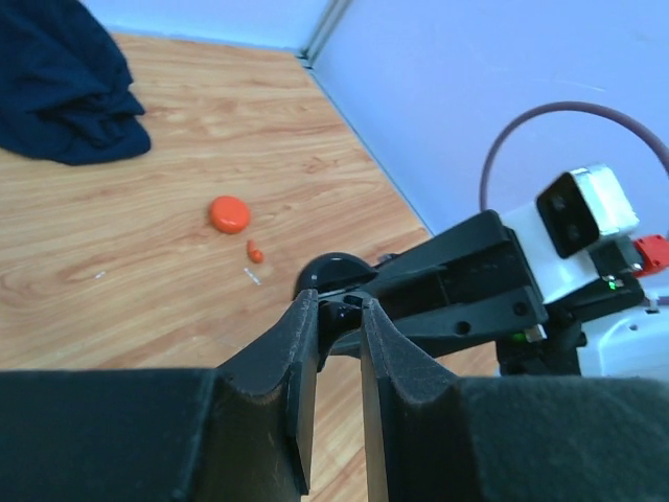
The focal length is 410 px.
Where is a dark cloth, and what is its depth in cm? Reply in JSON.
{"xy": [63, 84], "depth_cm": 39.5}
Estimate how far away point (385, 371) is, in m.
0.080
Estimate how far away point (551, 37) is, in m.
0.625
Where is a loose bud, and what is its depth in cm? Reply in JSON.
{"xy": [255, 251], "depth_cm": 48.8}
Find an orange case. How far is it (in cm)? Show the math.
Position in the image: (229, 213)
Opposite edges: (209, 214), (250, 214)
Size in pixels = 250 − 209 = 41 px
Actual size ≈ 4.8 cm
Distance from the camera = focal length × actual size / size in pixels = 410 × 4.8 / 41 = 48.0 cm
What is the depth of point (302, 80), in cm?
79.3
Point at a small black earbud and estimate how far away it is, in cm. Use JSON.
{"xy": [342, 310], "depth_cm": 14.6}
